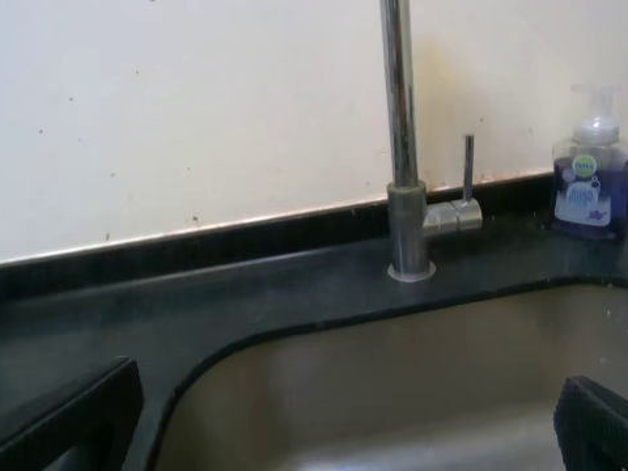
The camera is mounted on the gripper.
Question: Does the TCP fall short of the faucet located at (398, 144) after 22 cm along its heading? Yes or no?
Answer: Yes

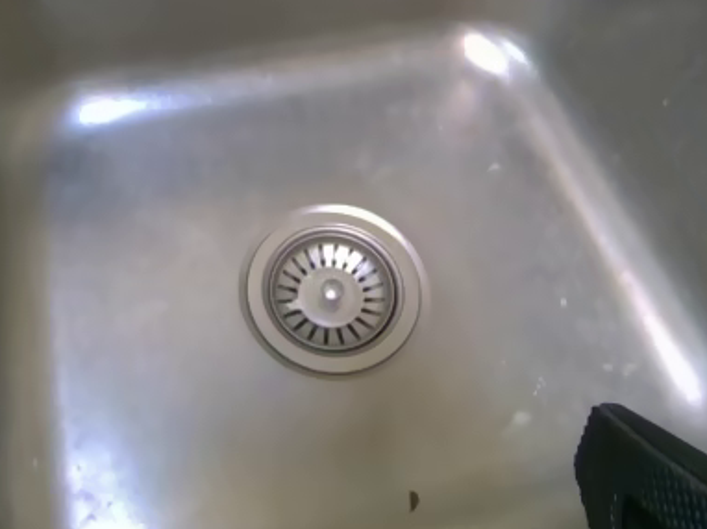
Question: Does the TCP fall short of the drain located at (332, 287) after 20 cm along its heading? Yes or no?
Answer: Yes

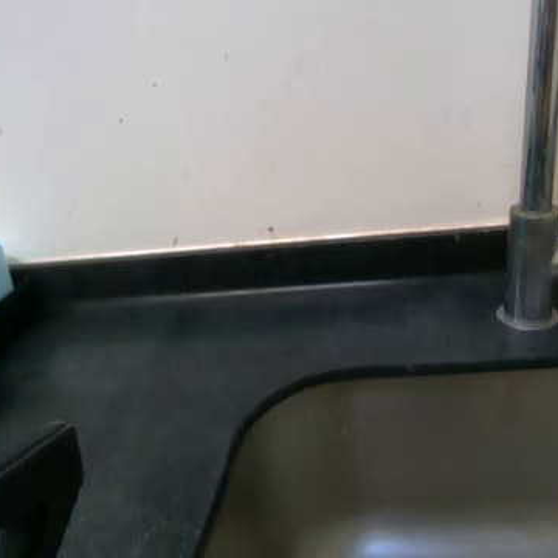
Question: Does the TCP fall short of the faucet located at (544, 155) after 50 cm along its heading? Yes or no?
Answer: No

